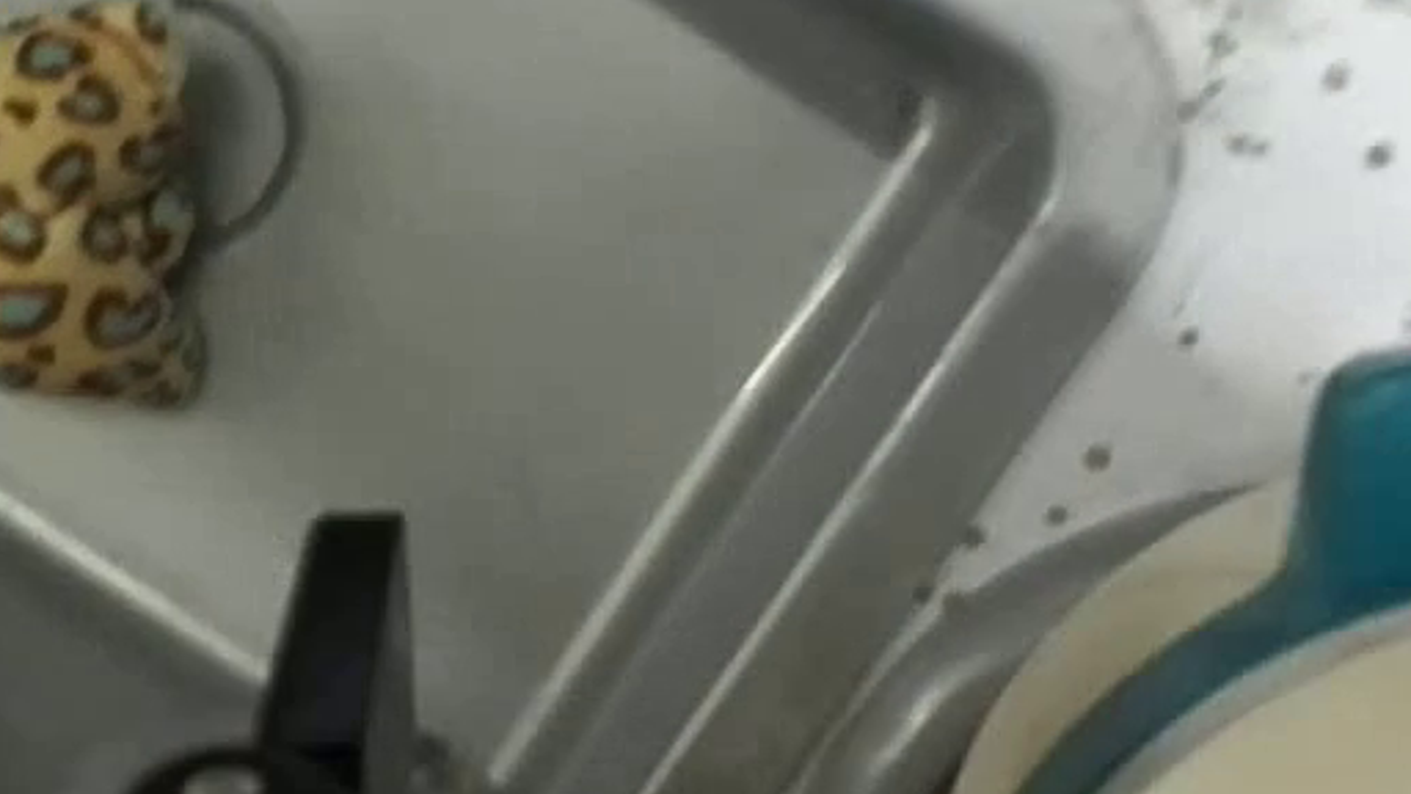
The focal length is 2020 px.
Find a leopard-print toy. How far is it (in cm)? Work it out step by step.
Location: (42, 114)
Edges: (27, 20), (51, 392)
Span in the image = √((51 − 27)² + (392 − 20)²) = 373 px
Actual span ≈ 5.8 cm
Depth = focal length × actual span ÷ span in the image = 2020 × 5.8 ÷ 373 = 31.4 cm
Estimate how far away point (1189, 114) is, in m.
0.247
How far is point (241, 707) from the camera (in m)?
0.351
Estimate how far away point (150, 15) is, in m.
0.300
